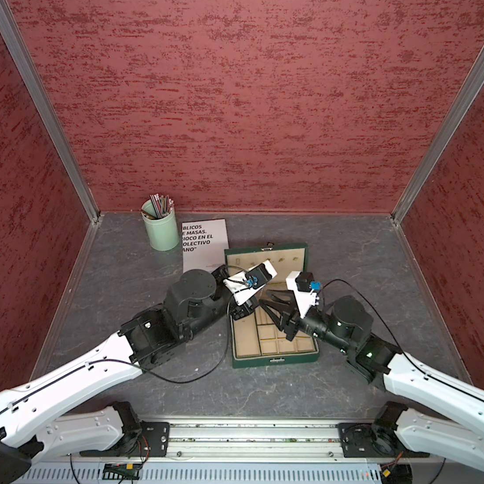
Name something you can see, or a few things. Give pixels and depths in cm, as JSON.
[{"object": "mint green pencil cup", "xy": [163, 234], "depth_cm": 108.7}, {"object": "coloured pencils bunch", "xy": [161, 205], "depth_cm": 106.3}]
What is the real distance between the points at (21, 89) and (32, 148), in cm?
15.1
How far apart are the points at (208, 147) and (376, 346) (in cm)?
75.8
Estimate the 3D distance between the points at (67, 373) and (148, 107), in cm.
75.9
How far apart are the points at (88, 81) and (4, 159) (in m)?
0.310
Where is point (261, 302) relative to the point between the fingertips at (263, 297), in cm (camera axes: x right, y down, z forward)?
-0.5, 0.6, -2.1
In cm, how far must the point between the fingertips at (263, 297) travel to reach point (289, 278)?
11.2
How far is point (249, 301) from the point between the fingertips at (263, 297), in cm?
16.1
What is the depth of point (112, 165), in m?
1.098
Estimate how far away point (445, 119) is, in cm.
95.9
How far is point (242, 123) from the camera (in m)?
0.972
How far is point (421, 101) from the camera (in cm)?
92.7
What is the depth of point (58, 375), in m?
0.439
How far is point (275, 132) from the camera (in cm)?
100.1
